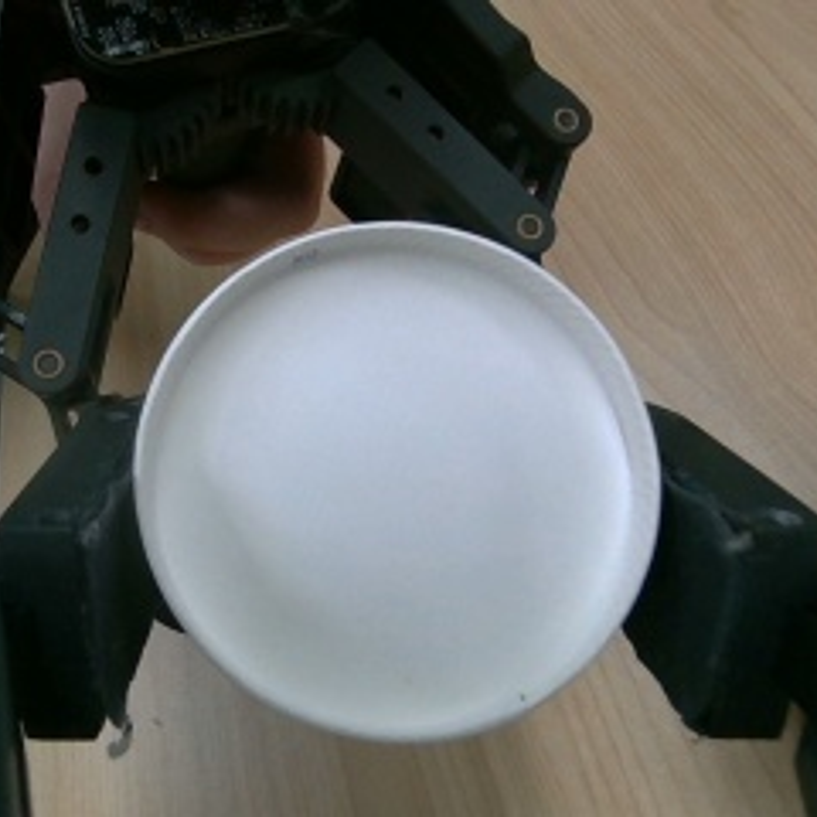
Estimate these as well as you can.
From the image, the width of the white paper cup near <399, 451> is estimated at 5 centimeters.
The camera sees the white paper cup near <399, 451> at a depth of 8 centimeters.
